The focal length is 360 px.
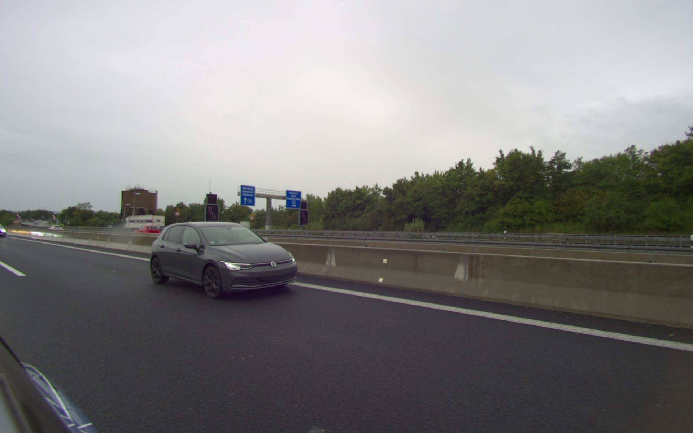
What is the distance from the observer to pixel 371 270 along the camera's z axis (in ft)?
26.8

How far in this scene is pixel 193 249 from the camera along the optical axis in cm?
766

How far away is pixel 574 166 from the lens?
53469 mm

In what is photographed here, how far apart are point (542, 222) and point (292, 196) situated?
4361 cm

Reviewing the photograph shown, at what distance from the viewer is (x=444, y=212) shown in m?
56.7

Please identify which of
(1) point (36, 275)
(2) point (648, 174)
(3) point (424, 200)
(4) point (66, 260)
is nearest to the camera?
(1) point (36, 275)

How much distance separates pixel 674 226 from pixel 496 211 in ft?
61.9

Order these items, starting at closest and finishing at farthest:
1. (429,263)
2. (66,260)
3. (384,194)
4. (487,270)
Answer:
1. (487,270)
2. (429,263)
3. (66,260)
4. (384,194)

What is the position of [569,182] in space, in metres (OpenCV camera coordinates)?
(29.32, -4.09, 46.21)

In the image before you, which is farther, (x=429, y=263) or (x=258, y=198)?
(x=258, y=198)

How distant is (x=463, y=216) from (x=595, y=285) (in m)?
50.5

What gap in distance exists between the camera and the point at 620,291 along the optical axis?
5.25m

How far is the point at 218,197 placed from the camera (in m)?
46.4

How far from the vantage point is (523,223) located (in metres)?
47.3

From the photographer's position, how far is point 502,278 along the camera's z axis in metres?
6.35

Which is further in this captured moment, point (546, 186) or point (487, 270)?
point (546, 186)

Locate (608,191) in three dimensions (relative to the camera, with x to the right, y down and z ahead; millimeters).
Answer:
(31391, -2679, 42284)

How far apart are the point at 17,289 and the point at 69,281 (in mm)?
1197

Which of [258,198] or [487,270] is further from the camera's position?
[258,198]

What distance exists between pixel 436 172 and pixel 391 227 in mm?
12953

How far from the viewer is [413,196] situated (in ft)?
200

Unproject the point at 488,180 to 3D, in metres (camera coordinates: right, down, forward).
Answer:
(21.13, -4.79, 51.71)

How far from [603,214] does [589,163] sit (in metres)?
8.92
